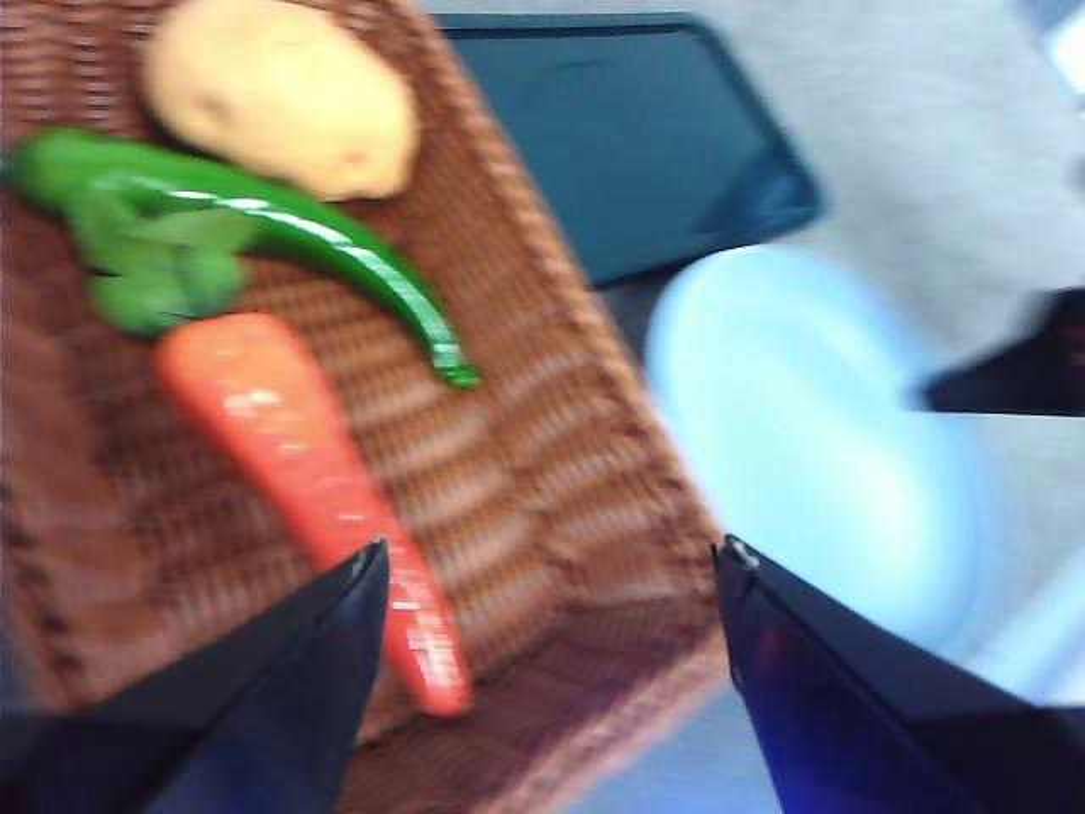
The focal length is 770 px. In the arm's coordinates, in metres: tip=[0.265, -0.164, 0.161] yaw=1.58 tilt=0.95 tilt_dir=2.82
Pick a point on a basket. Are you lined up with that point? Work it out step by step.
Basket: pixel (560, 460)
Spot straight below the gripper: (370, 698)
Error right in the picture ~ 0.055 m
Error up in the picture ~ 0.083 m
Picture right, in the arm's axes = (cos(yaw), sin(yaw)) = (cos(1.58), sin(1.58)) = (-0.009, 1.000)
Picture up, in the arm's axes = (-sin(yaw), cos(yaw)) = (-1.000, -0.009)
Move = error right * picture right + error up * picture up = 0.055 * (-0.009, 1.000) + 0.083 * (-1.000, -0.009) = (-0.083, 0.054) m
Goal = tip + move = (0.265, -0.164) + (-0.083, 0.054) = (0.182, -0.110) m
Length of the move = sqrt((-0.083)**2 + 0.054**2) = 0.099 m
Lined up (within 0.02 m)? 0.099 >= 0.02, so no
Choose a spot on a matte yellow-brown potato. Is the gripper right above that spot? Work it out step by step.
Matte yellow-brown potato: pixel (280, 94)
Spot straight below the gripper: (370, 698)
Error right in the picture ~ -0.066 m
Error up in the picture ~ 0.178 m
Picture right, in the arm's axes = (cos(yaw), sin(yaw)) = (cos(1.58), sin(1.58)) = (-0.009, 1.000)
Picture up, in the arm's axes = (-sin(yaw), cos(yaw)) = (-1.000, -0.009)
Move = error right * picture right + error up * picture up = -0.066 * (-0.009, 1.000) + 0.178 * (-1.000, -0.009) = (-0.177, -0.068) m
Goal = tip + move = (0.265, -0.164) + (-0.177, -0.068) = (0.088, -0.232) m
Length of the move = sqrt((-0.177)**2 + (-0.068)**2) = 0.190 m
Lined up (within 0.02 m)? 0.190 >= 0.02, so no
